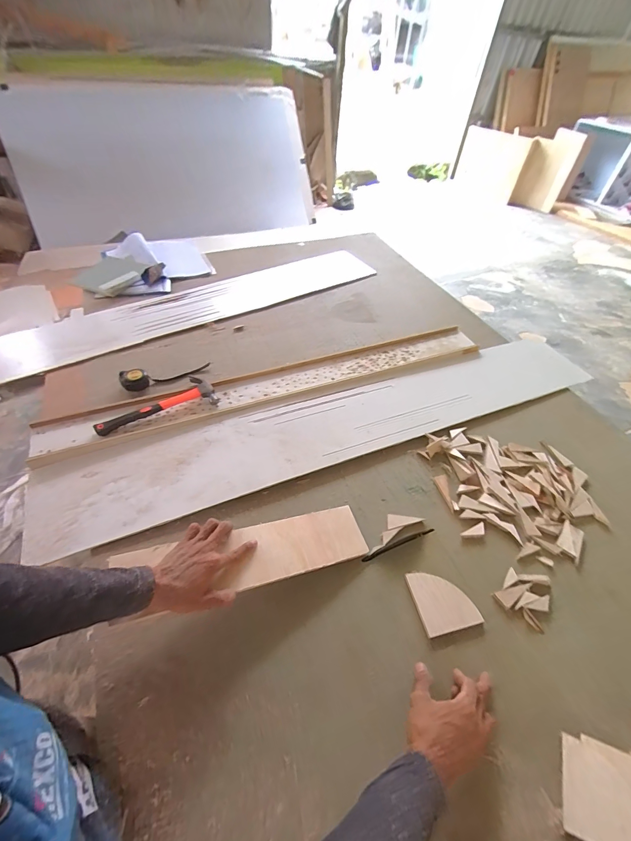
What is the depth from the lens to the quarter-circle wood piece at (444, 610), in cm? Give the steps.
Edge pixels: (411, 572), (437, 638)
Physical size parallel to the image plane ≈ 12.0 cm
Size in pixels = √((437 - 411)² + (638 - 572)²) = 71 px
Focal length ≈ 350 px
Distance from the camera = focal length · physical size / size in pixels = 350 · 12.0 / 71 = 59.2 cm
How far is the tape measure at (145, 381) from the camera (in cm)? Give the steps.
Edge pixels: (118, 375), (209, 367)
Physical size parallel to the image plane ≈ 23.5 cm
Size in pixels = √((209 - 118)² + (375 - 367)²) = 91 px
Distance from the camera = focal length · physical size / size in pixels = 350 · 23.5 / 91 = 90.4 cm
